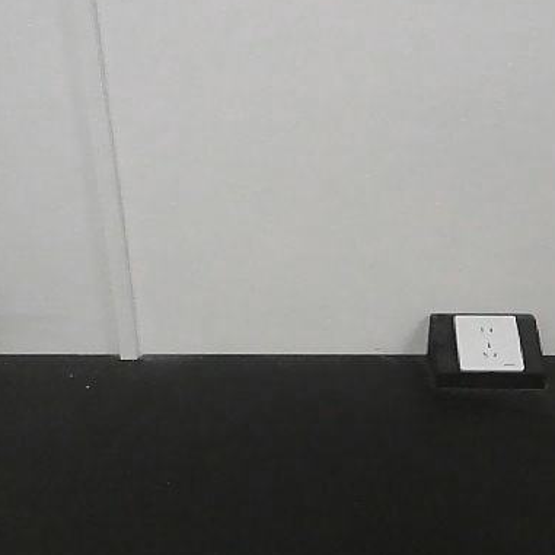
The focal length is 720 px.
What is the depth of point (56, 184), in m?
0.955
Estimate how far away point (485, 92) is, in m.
0.897
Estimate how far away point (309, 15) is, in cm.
85.8
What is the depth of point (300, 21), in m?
0.861
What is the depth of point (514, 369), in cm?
95.7
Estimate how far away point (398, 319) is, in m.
1.028
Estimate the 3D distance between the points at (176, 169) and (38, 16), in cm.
24.0
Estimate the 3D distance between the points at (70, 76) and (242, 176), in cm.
24.6
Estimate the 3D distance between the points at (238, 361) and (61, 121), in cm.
39.7
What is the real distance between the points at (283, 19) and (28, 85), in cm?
33.1
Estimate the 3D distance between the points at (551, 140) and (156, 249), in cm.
54.3
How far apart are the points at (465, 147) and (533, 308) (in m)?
0.256
